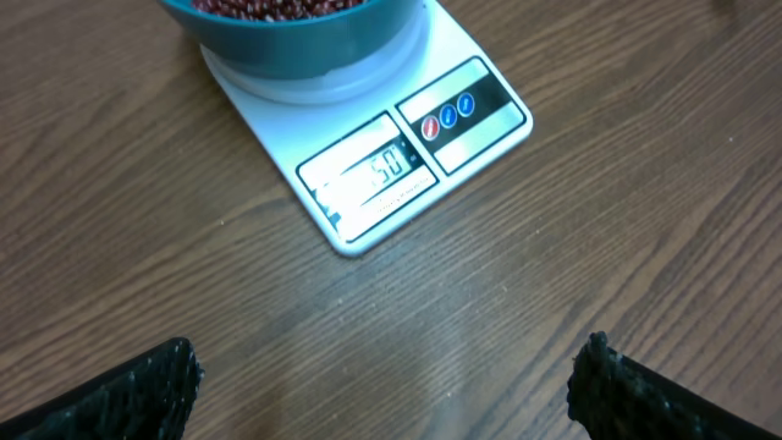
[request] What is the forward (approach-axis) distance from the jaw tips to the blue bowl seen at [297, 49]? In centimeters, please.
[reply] approx. 13.0 cm
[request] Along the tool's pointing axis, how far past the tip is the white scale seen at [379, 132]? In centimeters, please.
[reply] approx. 17.1 cm
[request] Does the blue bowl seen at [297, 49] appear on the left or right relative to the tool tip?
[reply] left
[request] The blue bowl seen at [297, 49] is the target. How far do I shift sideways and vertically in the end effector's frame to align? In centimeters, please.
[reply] left: 4.4 cm, up: 6.3 cm
